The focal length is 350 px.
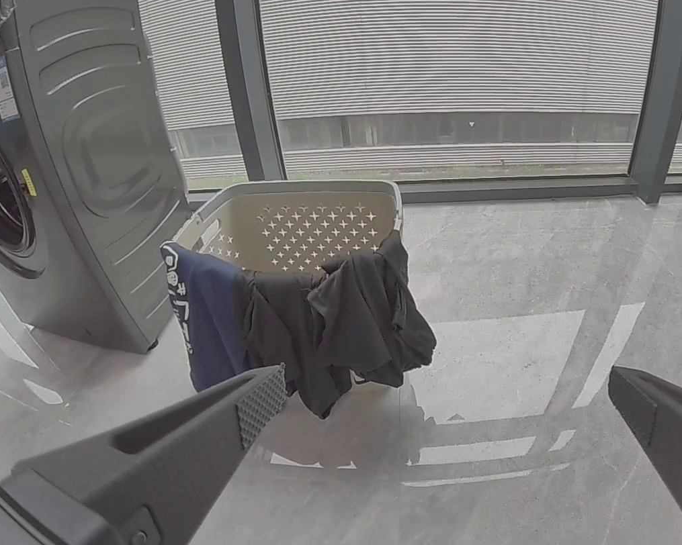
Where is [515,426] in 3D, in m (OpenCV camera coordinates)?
(0.306, 0.304, 0.590)

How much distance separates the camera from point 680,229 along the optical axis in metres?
0.853

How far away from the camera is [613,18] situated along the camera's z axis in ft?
2.396

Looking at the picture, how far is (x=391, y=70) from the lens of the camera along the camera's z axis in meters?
1.034

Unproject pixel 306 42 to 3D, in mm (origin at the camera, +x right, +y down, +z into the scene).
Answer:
(-154, -751, 1025)

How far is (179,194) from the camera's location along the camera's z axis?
38.15 inches

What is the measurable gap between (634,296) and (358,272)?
78.5 cm

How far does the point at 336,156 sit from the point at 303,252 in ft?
2.009

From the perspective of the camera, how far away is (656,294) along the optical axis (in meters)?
0.703

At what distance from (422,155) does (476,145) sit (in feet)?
0.689

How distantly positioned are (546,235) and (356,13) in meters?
0.967

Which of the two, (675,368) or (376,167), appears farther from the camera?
(376,167)

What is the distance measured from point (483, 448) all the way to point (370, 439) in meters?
0.204

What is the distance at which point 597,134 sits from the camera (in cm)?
101.9

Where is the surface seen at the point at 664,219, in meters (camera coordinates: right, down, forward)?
(1.165, -0.140, 0.915)

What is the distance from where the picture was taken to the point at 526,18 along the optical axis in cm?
82.0

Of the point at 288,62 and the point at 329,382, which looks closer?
the point at 329,382

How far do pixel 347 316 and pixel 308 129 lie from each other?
3.148ft

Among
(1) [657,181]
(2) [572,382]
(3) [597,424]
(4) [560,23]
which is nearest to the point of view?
(3) [597,424]

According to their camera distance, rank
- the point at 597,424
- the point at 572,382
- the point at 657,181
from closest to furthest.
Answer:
1. the point at 597,424
2. the point at 572,382
3. the point at 657,181

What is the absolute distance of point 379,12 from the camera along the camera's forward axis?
0.915 metres

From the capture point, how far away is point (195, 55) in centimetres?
108.6
